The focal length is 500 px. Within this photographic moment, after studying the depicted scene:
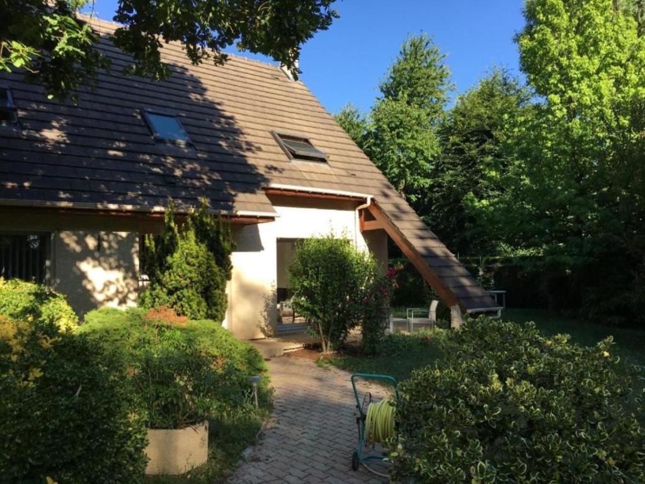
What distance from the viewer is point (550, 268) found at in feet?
58.9

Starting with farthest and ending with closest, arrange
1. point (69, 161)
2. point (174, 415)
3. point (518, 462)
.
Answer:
point (69, 161) → point (174, 415) → point (518, 462)

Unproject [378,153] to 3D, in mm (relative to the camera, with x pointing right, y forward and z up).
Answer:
(3366, 29688, 5284)

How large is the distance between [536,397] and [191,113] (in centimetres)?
1139

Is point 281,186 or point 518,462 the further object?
point 281,186

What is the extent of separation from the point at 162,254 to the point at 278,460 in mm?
4988

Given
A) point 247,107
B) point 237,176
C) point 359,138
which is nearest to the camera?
point 237,176

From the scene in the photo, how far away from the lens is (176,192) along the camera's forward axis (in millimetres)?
10172

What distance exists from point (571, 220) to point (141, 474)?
1541cm

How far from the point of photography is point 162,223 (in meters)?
10.3

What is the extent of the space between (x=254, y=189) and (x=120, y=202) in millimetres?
3148

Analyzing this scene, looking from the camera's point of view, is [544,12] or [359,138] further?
[359,138]

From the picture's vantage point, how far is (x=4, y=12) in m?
5.79

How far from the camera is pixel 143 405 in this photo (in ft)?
13.8

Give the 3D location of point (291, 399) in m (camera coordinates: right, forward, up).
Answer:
(-0.45, 7.20, -2.28)

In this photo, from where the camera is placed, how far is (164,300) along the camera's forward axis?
8.62m

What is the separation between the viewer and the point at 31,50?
5363 mm

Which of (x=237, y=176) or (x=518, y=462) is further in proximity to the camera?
(x=237, y=176)

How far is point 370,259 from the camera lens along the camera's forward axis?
10633mm

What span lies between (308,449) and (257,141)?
934 centimetres

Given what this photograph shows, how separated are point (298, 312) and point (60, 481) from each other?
7172mm

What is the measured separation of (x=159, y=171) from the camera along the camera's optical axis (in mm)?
10406

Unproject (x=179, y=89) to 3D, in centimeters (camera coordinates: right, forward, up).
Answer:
(-383, 1335, 408)
